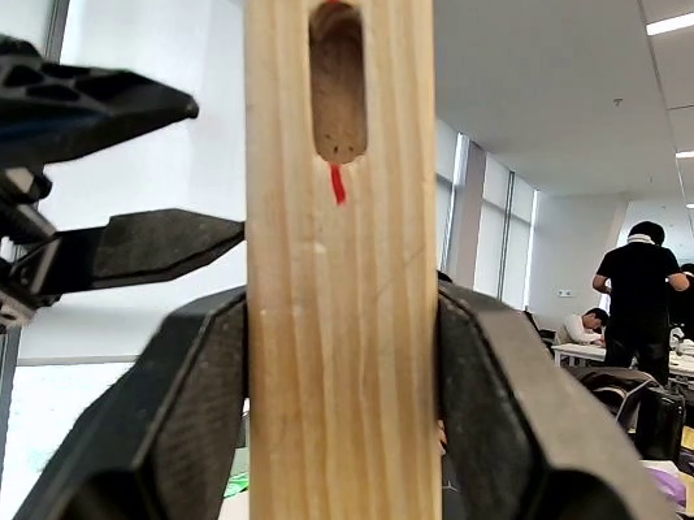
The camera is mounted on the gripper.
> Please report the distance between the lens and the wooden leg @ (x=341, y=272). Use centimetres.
8.1
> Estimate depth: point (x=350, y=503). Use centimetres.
8.0
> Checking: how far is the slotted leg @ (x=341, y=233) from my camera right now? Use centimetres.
8.2
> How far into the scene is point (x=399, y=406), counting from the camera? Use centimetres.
8.1
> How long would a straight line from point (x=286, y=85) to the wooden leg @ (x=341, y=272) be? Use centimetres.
4.0
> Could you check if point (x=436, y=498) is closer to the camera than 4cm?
no
